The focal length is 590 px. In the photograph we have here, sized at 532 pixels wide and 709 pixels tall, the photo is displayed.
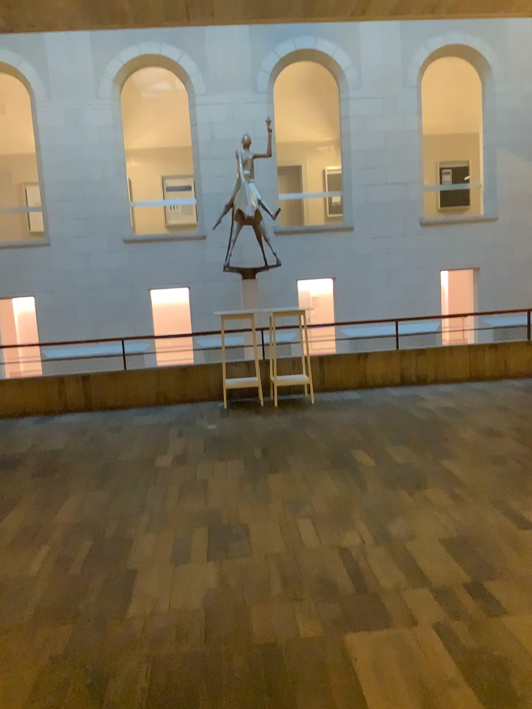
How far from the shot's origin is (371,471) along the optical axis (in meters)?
4.58

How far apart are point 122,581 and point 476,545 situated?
77.0 inches

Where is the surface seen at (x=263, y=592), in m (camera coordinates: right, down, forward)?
(-0.01, 1.23, 2.93)

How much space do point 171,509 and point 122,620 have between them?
132 cm

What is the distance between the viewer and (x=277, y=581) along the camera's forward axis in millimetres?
3031

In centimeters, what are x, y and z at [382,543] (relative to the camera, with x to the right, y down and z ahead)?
(68, 113, 339)

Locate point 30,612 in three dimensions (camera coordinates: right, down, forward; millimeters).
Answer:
(-1149, 1301, 2887)

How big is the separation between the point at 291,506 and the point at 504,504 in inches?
54.6

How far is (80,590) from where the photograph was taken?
306 centimetres

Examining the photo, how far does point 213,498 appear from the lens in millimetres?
4223

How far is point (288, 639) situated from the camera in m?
2.55

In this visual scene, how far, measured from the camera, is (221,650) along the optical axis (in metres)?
2.49

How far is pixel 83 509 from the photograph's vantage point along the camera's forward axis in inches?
164

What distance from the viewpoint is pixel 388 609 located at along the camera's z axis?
2730 mm

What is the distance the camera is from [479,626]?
8.41ft
